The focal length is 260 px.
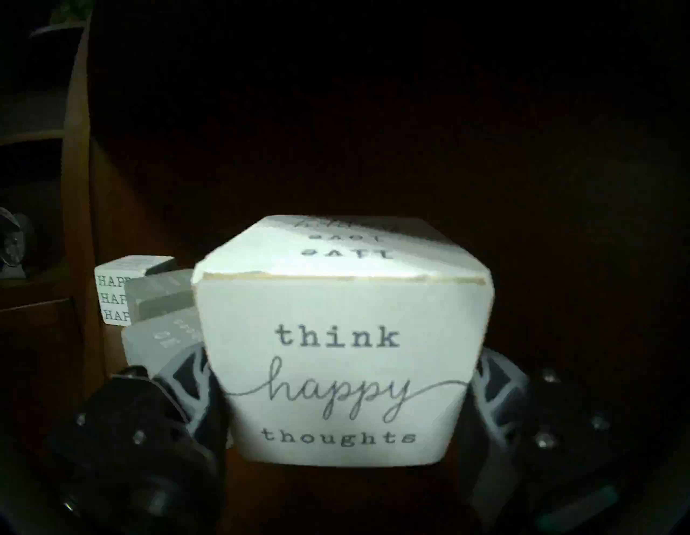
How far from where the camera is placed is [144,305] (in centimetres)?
20.4

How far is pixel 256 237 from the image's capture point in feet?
0.29

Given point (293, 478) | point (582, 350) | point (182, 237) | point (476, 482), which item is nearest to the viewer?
point (476, 482)

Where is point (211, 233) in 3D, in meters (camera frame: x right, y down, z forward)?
(-0.319, -0.074, 0.628)

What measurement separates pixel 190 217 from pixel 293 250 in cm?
62.3

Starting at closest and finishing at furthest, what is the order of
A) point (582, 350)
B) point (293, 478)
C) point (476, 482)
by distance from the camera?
point (476, 482), point (293, 478), point (582, 350)

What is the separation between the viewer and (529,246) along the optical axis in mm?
195

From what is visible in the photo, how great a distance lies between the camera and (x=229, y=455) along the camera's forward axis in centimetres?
15.3

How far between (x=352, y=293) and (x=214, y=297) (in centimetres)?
3.4

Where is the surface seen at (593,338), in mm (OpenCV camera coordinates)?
(189, 57, 163)

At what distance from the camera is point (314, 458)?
0.08 metres

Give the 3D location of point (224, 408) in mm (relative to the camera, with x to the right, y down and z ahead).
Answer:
(-36, 45, 76)

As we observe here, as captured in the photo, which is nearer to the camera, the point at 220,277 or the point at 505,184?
the point at 220,277

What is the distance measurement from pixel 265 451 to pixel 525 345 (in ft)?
0.71

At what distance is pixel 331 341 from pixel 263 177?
462mm

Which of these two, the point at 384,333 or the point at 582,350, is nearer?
the point at 384,333

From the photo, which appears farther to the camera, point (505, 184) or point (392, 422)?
point (505, 184)

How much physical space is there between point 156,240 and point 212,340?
60.9 cm

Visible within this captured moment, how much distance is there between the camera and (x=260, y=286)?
0.06 metres

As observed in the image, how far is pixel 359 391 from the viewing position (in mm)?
73

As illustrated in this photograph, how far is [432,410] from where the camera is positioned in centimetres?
7.6

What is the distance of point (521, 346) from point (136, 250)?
0.68 meters

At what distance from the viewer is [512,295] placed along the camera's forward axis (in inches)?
8.22
